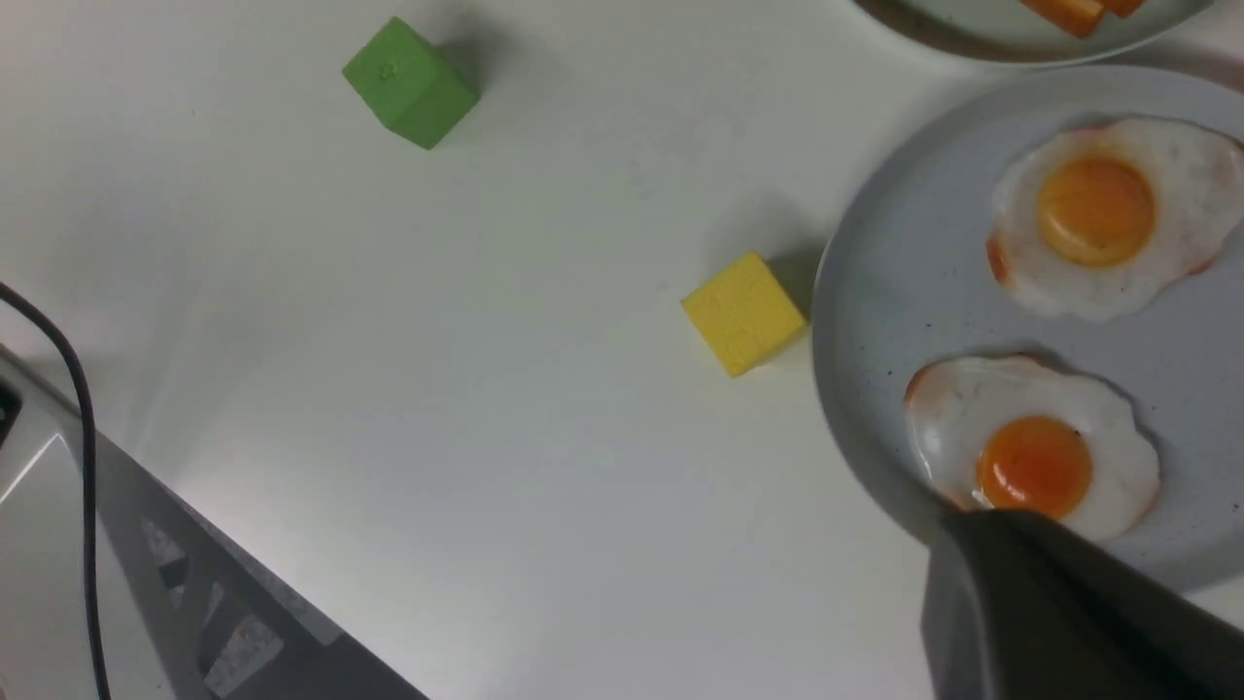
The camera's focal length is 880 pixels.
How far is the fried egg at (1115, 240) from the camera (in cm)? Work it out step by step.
Physical size ~ 7.1 cm
Opposite edges: (1115, 122), (1115, 316)
Size in the image = 316 - 122 = 194 px
Distance = focal length * physical size / size in the image = 880 * 7.1 / 194 = 32.2 cm
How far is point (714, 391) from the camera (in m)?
0.373
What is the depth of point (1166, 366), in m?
0.323
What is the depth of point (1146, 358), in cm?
32.5
